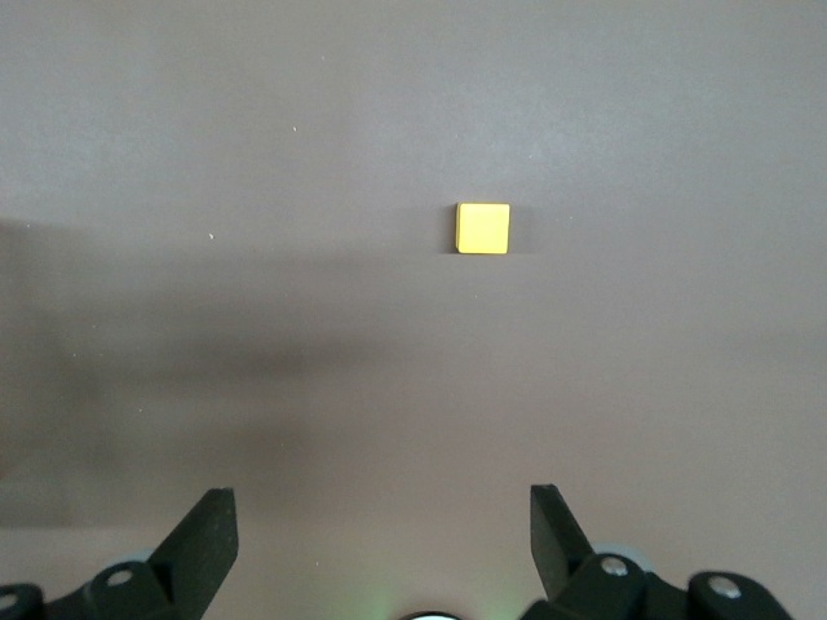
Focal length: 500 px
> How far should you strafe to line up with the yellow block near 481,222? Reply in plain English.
The left/right gap between the gripper fingers and the yellow block near 481,222 measures 8.0 centimeters right.
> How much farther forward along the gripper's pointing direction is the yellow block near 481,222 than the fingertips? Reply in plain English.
The along-axis distance from the fingertips to the yellow block near 481,222 works out to 36.0 centimeters.
